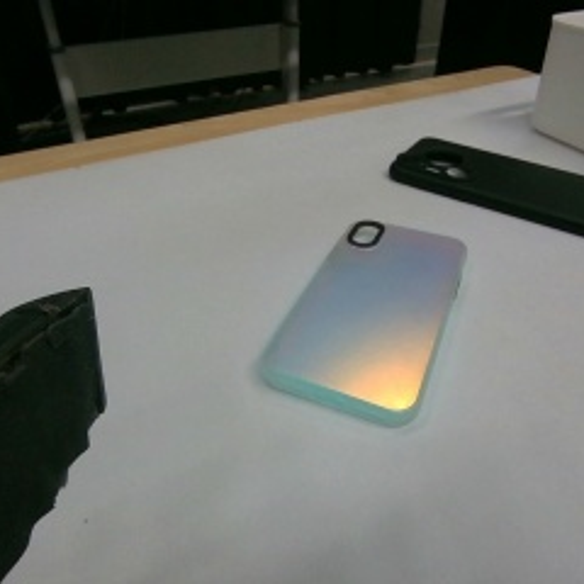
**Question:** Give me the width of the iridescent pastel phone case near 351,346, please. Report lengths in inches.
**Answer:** roughly 2.9 inches

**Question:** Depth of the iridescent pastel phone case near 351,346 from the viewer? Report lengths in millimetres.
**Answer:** roughly 254 millimetres

